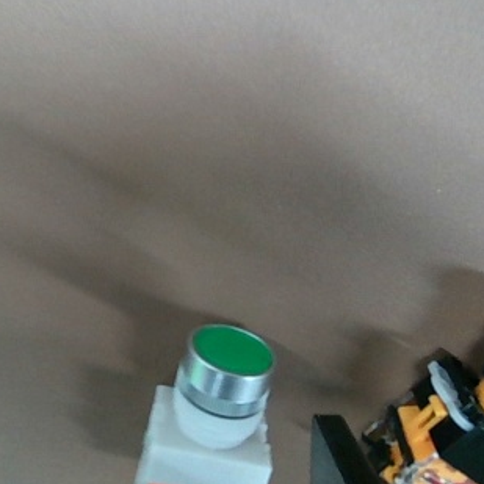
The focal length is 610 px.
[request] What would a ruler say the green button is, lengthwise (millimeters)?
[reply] 25 mm
